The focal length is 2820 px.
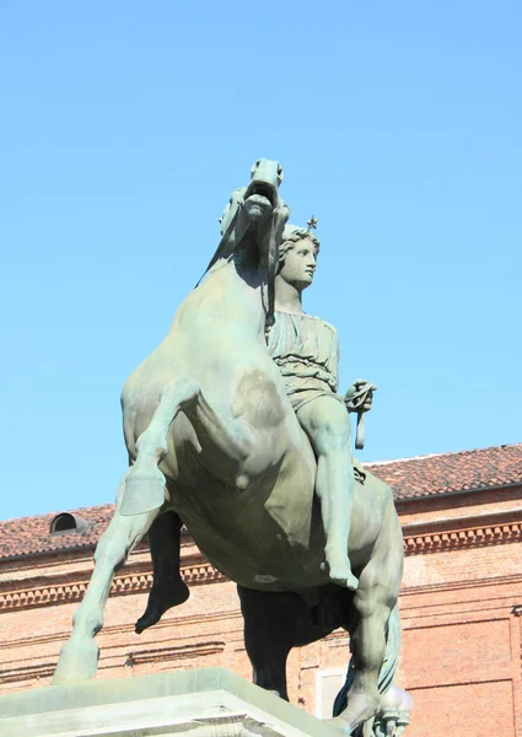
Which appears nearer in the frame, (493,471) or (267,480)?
(267,480)

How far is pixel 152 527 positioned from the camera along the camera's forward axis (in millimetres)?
12394

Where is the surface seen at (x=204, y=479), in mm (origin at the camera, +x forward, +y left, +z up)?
(11610, 232, -457)

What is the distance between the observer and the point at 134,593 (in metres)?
39.5

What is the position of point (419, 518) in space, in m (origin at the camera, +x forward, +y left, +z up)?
(37.95, -2.13, -2.02)

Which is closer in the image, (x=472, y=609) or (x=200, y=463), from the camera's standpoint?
(x=200, y=463)

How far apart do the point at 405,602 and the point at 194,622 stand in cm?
324

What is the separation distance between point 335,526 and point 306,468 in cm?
31

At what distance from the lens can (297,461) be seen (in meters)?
12.2

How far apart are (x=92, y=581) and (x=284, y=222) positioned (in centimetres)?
236

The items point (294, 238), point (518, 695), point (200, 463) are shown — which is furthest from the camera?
point (518, 695)

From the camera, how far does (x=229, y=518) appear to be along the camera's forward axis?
38.8 ft

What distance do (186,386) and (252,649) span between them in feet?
7.86

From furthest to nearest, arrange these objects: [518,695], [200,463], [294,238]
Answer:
[518,695]
[294,238]
[200,463]

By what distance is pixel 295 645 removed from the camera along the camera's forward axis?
13.6 meters

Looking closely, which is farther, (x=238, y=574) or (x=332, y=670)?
(x=332, y=670)

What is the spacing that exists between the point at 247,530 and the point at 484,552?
26.2 m

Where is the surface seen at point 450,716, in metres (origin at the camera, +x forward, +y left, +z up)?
(36.99, -2.48, -4.56)

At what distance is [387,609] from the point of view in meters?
13.2

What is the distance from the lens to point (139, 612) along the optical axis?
129 ft

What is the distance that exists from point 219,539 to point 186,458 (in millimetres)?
667

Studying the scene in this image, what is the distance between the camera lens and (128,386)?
1176 centimetres

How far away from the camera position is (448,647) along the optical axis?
37.6 meters
